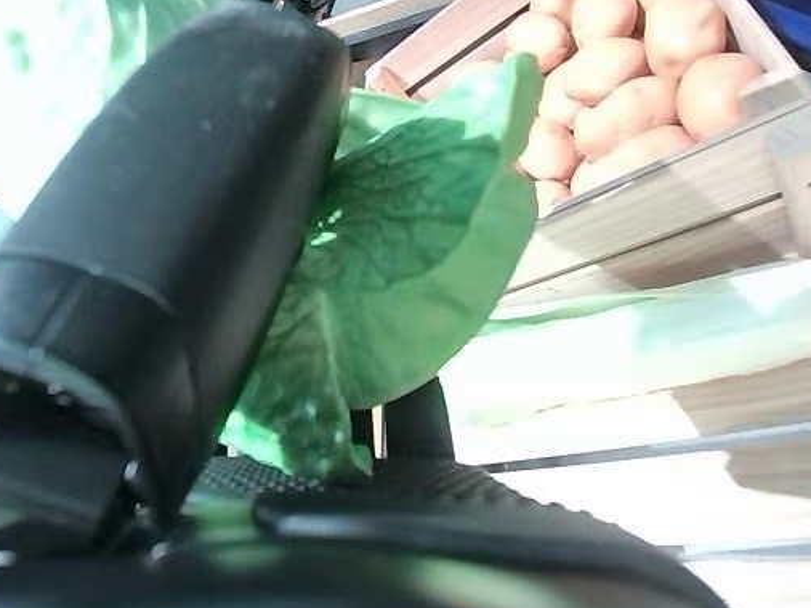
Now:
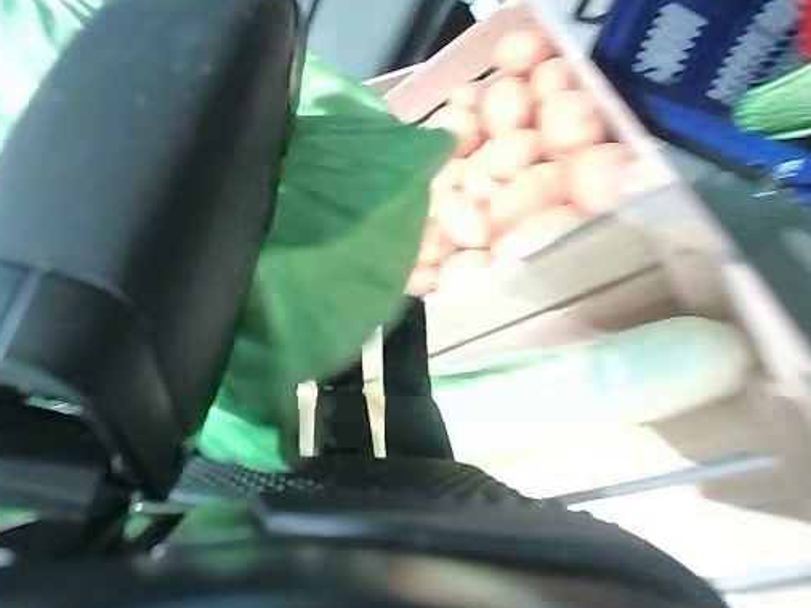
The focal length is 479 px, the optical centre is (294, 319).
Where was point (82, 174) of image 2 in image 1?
moved
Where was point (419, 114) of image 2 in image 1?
[493, 22]
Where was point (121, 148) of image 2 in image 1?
moved
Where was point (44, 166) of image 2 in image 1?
moved
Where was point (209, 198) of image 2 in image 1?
on the gripper
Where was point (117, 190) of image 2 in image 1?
moved
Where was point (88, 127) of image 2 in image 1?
moved
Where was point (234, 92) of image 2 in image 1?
on the gripper
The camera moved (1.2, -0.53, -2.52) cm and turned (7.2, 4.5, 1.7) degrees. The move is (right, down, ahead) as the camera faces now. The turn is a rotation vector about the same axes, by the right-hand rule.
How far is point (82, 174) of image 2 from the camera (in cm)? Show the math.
Match in image 1: it moved, so can't triangulate
Estimated depth ≈ 5.3 cm
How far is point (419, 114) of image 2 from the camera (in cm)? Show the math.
Match in image 1: (493, 22)
Lens distortion: small
With the camera's turn undone = (493, 22) rotated by (-7.2, -4.5, -1.7) degrees = (432, 102)
Parallax in x = 432 - 419 = 13 px
Pixels from centre = 432 - 294 = 138 px
Depth = (focal length * move right - pixels from centre * move ahead) / parallax = (479 * 1.2 - 138 * (-2.52)) / 13 = (574.8 - (-347.76)) / 13 = 922.56 / 13 = 71.0 cm
